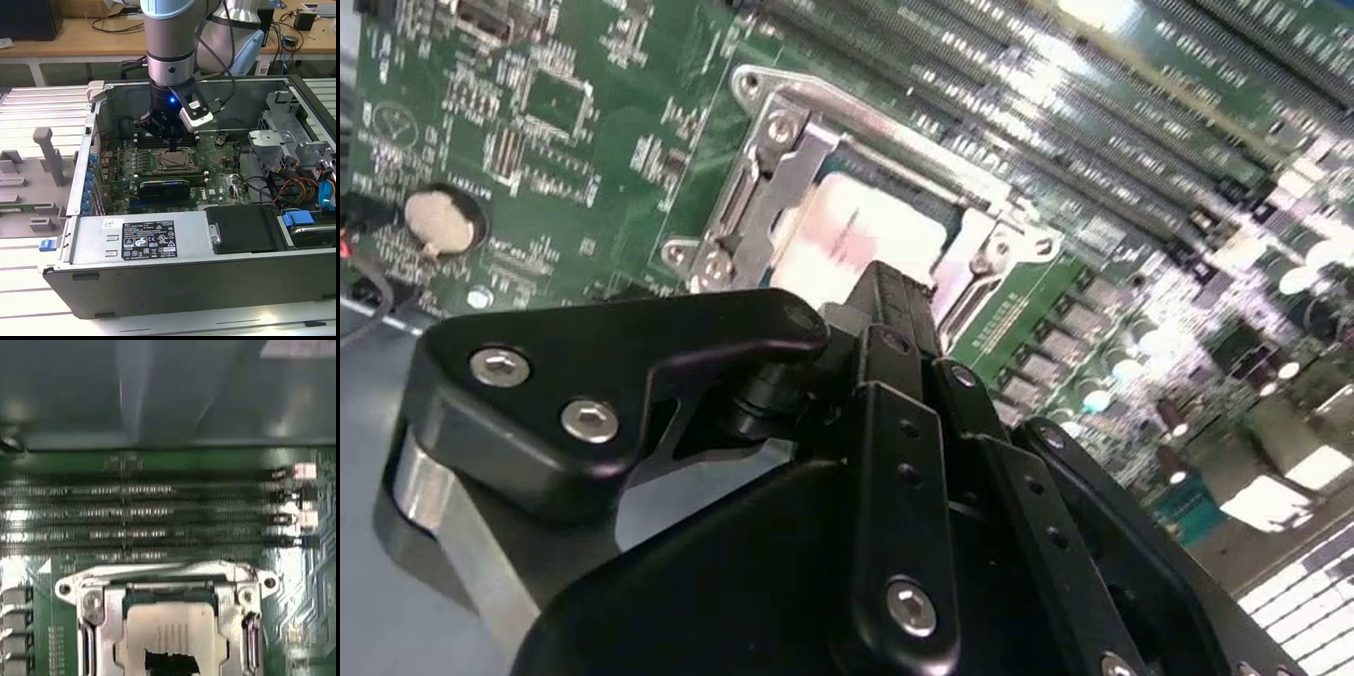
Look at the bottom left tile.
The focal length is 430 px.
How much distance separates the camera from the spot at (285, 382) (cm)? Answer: 12.0 cm
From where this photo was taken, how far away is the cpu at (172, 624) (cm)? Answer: 19.0 cm
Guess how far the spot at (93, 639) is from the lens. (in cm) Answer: 18.9 cm
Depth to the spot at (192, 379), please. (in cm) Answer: 11.0 cm
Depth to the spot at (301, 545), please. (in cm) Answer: 19.1 cm
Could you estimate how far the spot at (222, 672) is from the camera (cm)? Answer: 19.1 cm
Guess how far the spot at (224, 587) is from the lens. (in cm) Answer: 19.5 cm
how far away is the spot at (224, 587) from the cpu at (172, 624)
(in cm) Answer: 2.9 cm
